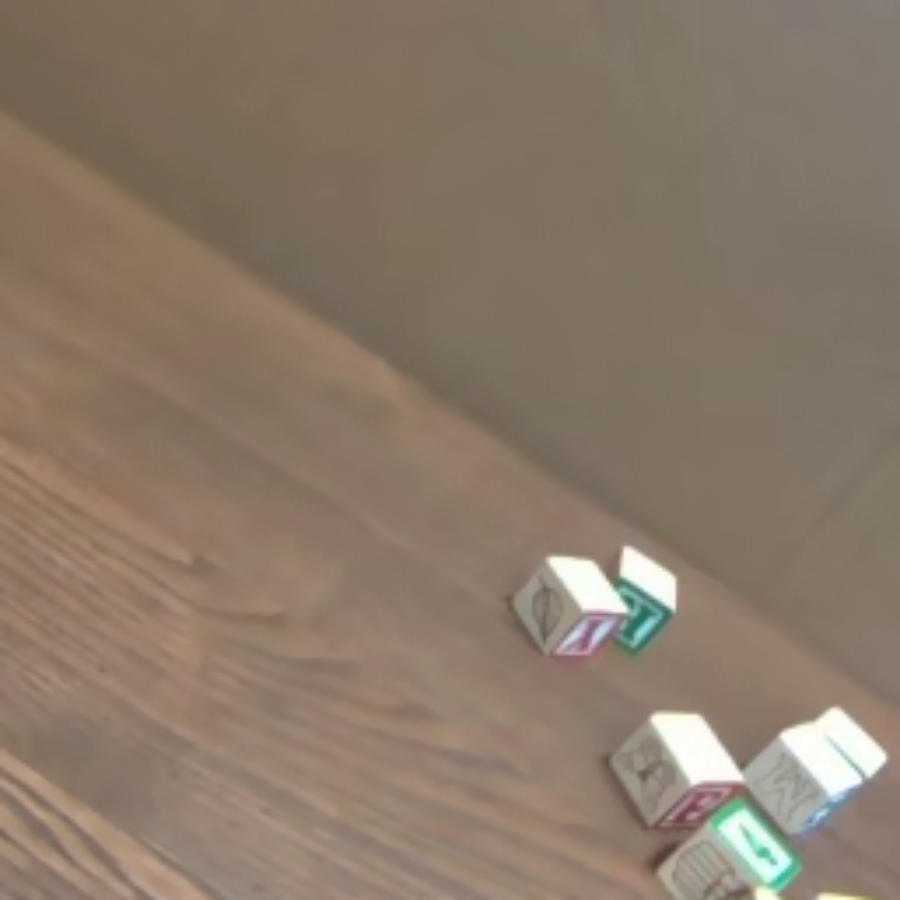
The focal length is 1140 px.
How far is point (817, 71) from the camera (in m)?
0.540
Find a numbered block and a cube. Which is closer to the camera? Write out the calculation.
Numbered block: at (565, 604), depth ≈ 47.1 cm
Cube: at (674, 768), depth ≈ 41.2 cm
Comparison: 41.2 < 47.1
Answer: cube
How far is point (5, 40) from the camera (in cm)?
67.5
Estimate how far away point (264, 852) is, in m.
0.318
